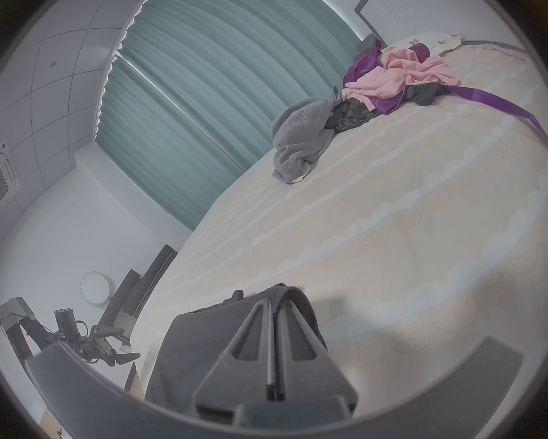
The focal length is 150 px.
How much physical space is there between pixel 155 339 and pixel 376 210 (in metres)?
0.563

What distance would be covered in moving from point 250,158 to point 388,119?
61.02 inches

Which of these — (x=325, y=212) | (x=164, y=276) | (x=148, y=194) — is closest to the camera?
(x=325, y=212)

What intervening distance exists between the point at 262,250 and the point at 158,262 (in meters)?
2.514

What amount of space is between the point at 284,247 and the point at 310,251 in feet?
0.142

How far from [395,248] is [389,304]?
40 mm

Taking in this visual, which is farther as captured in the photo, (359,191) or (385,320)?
(359,191)

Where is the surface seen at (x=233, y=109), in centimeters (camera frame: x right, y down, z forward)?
(-39.2, -107.3, 128.2)

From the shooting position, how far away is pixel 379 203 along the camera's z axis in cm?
12.9

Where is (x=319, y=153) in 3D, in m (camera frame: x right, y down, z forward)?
(0.101, -0.145, 0.319)

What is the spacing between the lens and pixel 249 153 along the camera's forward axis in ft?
5.172

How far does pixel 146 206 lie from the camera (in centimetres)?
208.5

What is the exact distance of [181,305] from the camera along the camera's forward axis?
0.307 metres

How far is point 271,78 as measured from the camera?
1.067 meters

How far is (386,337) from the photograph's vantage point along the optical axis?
2.46 inches

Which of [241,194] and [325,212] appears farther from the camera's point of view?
[241,194]

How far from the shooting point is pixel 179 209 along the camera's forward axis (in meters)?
2.286

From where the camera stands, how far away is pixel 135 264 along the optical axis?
1808 mm

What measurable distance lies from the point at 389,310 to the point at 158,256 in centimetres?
269.6

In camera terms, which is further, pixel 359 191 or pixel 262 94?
pixel 262 94

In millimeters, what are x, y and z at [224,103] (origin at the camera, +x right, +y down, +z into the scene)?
(-479, -1130, 1247)

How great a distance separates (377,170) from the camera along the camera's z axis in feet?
0.516

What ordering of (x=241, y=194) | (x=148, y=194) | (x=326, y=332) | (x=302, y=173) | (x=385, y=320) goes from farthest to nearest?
(x=148, y=194) → (x=241, y=194) → (x=302, y=173) → (x=326, y=332) → (x=385, y=320)
